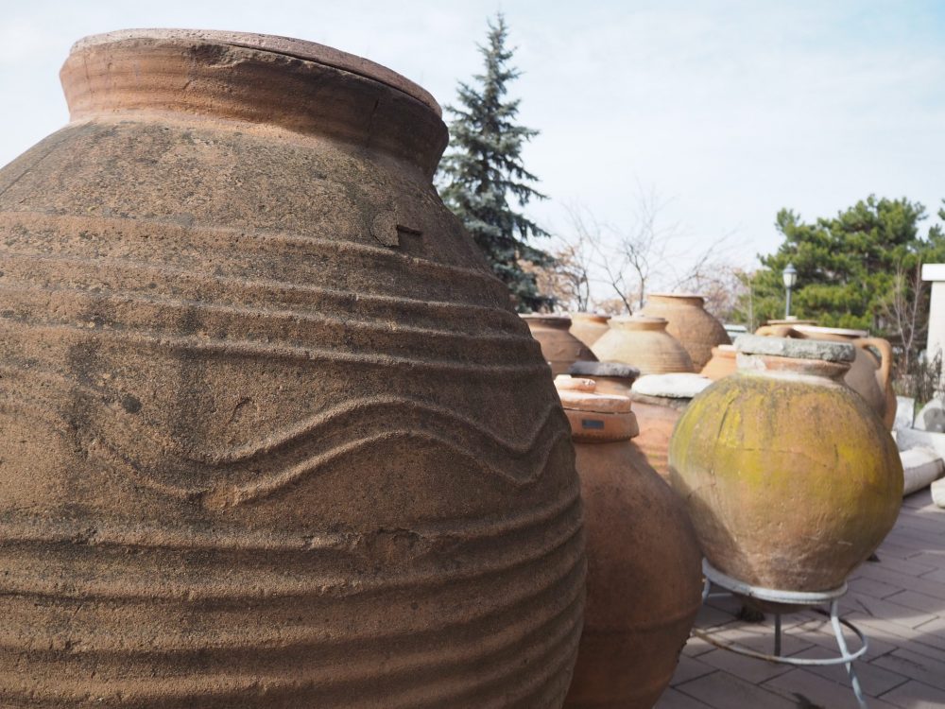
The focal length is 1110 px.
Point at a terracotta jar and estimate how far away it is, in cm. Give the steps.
Position in the image: (786, 468)
Edge pixels: (764, 337), (807, 591)
Apparent size = √((807 − 764)² + (591 − 337)²) = 258 px
Real size ≈ 73.0 cm
Distance = focal length × real size ÷ apparent size = 1110 × 73.0 ÷ 258 = 314.1 cm
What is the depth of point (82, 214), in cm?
188.7
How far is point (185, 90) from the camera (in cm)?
201.1
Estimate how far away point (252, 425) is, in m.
1.815
